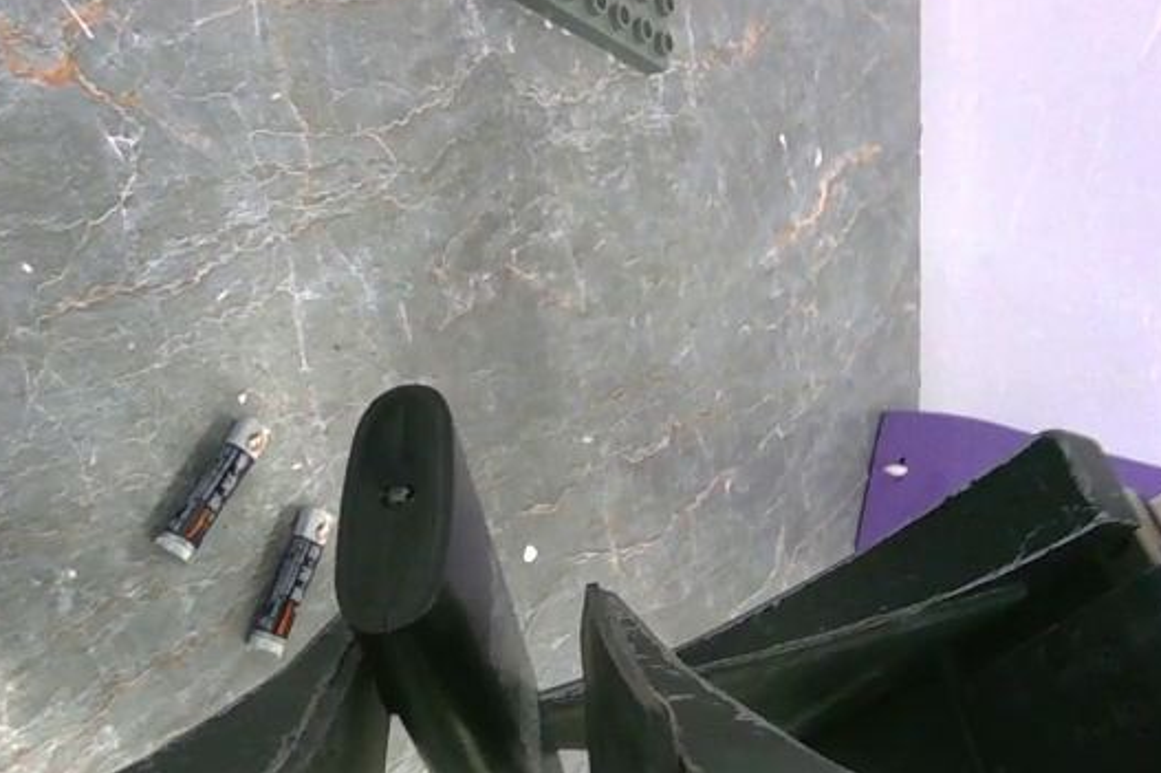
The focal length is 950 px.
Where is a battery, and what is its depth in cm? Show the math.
Location: (247, 439)
Edge pixels: (170, 552), (259, 423)
Size in pixels = √((259 - 170)² + (552 - 423)²) = 157 px
Actual size ≈ 4.0 cm
Depth = focal length × actual size / size in pixels = 950 × 4.0 / 157 = 24.2 cm
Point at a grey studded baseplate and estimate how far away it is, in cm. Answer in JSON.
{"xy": [617, 14], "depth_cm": 36.1}
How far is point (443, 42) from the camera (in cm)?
30.5
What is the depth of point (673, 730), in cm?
9.2
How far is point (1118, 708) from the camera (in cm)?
15.7
